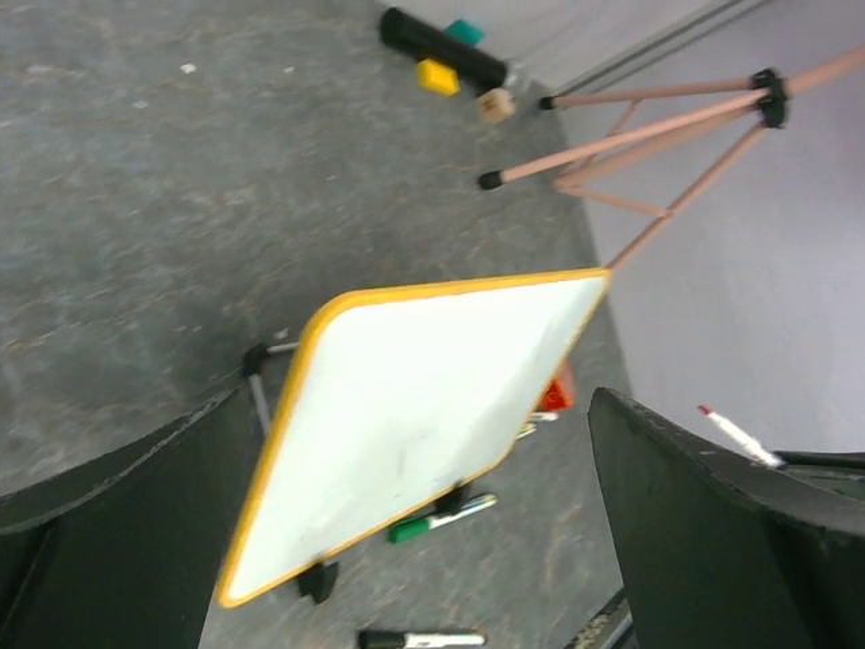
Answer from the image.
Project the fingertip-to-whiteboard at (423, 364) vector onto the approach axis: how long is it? The gripper's remaining advance to be level with the whiteboard at (423, 364) is 11 cm.
